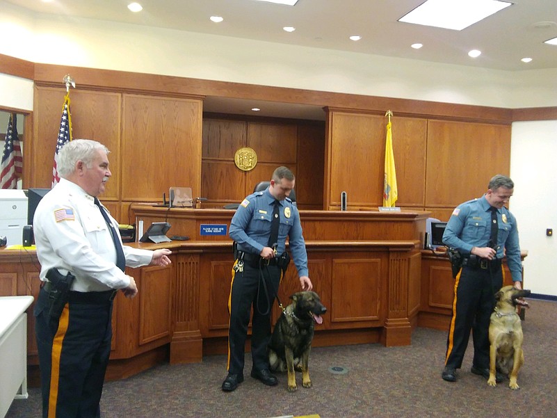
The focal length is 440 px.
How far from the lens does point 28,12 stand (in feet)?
18.7

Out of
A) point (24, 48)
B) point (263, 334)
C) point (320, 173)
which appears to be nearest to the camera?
point (263, 334)

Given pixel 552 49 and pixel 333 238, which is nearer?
pixel 333 238

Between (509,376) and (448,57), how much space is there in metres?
5.18

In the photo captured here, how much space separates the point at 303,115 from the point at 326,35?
1752 mm

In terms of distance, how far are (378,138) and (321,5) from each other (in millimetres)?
2578

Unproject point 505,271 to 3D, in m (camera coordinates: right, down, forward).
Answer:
(2.74, 0.76, 5.32)

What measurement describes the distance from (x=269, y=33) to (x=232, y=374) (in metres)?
4.73

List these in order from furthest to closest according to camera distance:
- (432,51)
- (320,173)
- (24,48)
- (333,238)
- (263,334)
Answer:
(320,173) → (432,51) → (24,48) → (333,238) → (263,334)

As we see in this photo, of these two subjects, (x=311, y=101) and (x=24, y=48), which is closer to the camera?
(x=24, y=48)

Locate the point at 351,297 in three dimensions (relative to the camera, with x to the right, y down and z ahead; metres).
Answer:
(0.73, 0.89, 4.43)

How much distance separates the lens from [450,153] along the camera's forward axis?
752 centimetres

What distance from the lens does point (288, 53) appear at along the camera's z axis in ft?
22.1

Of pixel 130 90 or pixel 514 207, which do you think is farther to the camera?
pixel 514 207

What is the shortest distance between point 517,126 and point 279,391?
6.62 meters

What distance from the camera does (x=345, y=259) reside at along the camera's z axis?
442 centimetres

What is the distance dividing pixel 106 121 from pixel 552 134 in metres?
7.08

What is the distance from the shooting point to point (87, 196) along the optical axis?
6.76 ft

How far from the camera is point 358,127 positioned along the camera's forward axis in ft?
23.4

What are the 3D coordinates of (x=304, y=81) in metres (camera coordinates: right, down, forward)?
(0.40, -1.96, 6.81)

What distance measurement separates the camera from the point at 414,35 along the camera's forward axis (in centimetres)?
615

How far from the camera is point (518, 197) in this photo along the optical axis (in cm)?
761

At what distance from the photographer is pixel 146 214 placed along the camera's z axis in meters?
4.36
